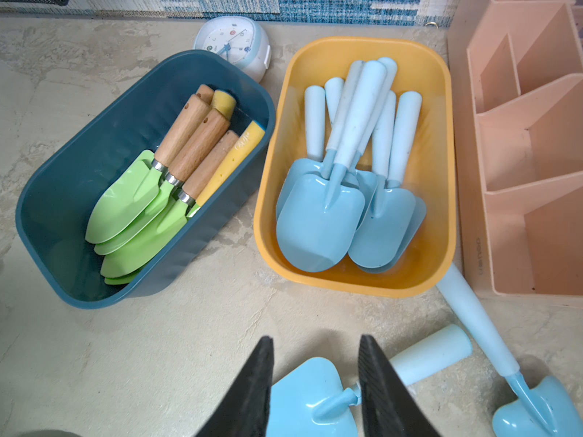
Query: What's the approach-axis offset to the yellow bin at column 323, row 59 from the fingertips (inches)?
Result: 10.4 inches
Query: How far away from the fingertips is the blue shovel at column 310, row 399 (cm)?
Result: 14.7 centimeters
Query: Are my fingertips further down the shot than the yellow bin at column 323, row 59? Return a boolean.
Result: True
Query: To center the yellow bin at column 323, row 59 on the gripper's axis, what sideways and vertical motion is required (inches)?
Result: 0.2 inches right and 4.4 inches up
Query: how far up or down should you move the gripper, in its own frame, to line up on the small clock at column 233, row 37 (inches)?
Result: 5.6 inches up
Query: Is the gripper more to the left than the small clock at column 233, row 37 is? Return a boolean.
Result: False
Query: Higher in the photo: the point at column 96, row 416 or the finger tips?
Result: The finger tips
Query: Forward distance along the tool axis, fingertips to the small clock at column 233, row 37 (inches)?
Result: 13.2 inches
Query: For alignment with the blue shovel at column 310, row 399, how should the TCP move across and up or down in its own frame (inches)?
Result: 0.2 inches left and 5.3 inches down
